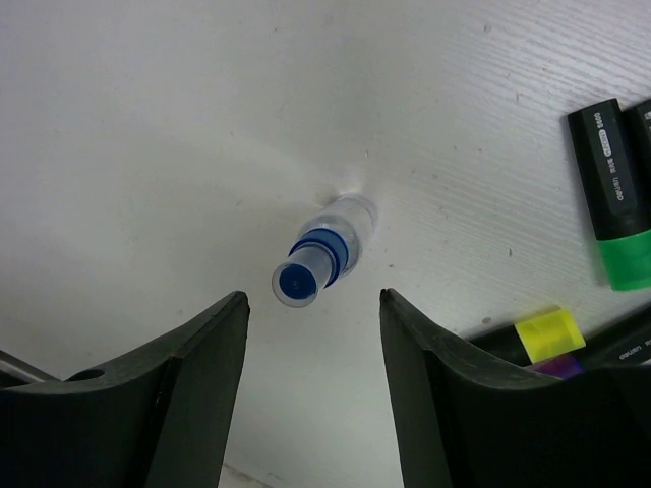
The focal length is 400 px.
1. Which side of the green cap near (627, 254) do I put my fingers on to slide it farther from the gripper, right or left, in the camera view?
Left.
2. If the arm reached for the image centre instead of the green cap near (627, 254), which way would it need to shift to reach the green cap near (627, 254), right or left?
Right.
